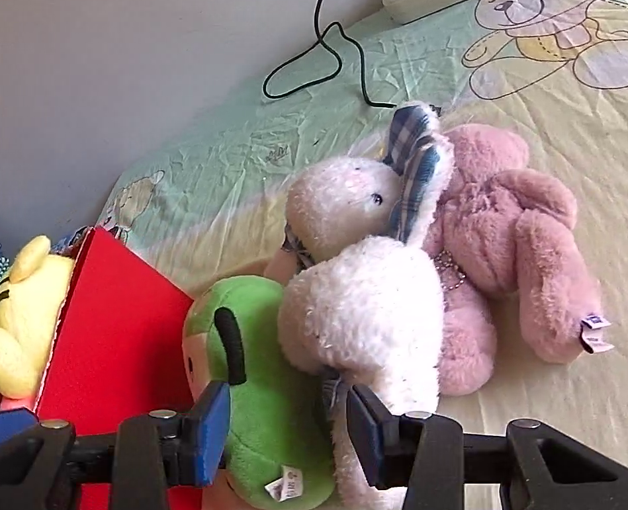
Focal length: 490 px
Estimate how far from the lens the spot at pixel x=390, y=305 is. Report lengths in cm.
I'd say 19.0 centimeters.
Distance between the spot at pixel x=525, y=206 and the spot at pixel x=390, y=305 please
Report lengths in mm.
Looks like 101 millimeters.
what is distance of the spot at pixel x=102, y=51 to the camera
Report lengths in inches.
I'd say 25.2 inches.
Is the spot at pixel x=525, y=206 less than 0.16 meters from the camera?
no
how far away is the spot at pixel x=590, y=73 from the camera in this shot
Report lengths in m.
0.304 meters from the camera.
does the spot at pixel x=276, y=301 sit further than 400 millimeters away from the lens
no
